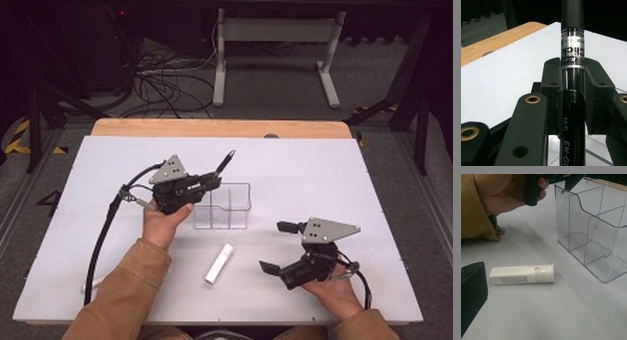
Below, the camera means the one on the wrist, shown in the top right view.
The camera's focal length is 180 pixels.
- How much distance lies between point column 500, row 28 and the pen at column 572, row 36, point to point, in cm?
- ~233.3 cm
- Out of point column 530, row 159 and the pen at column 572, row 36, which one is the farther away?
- The pen at column 572, row 36
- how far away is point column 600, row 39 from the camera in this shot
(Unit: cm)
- ~46.7 cm
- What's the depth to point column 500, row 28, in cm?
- ~226.6 cm
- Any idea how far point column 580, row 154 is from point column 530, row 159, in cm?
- ~4.8 cm
